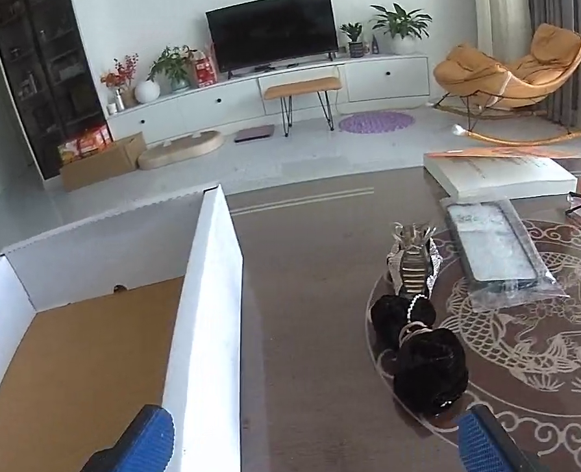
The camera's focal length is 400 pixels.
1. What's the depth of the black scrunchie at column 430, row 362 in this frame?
25.2 cm
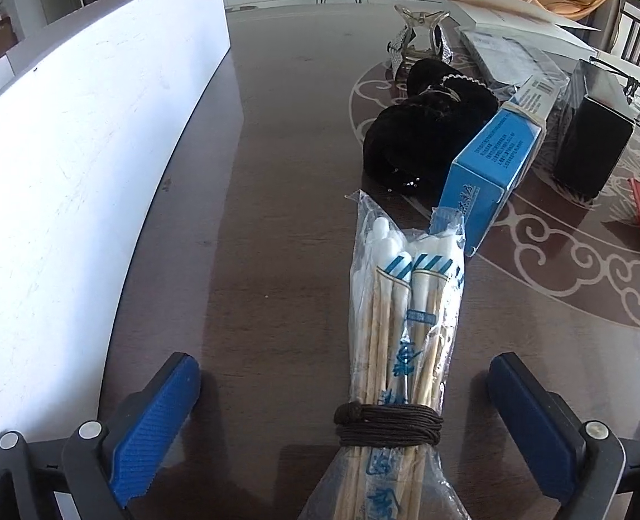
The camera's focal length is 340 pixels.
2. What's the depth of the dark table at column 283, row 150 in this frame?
19.0 cm
